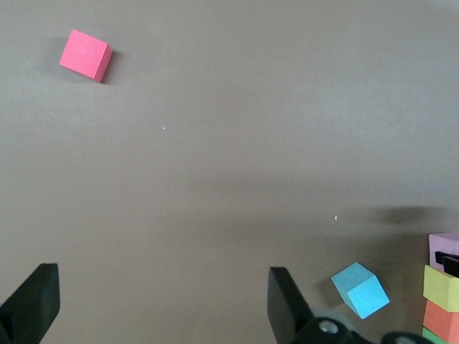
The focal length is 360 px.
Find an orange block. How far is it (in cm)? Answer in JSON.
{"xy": [455, 327], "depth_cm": 63.4}
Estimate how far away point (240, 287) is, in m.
0.663
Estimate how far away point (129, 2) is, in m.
0.617
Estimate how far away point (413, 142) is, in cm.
66.9
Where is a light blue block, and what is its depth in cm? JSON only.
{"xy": [360, 288], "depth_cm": 61.3}
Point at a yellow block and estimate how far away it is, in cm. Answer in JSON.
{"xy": [453, 294], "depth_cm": 62.8}
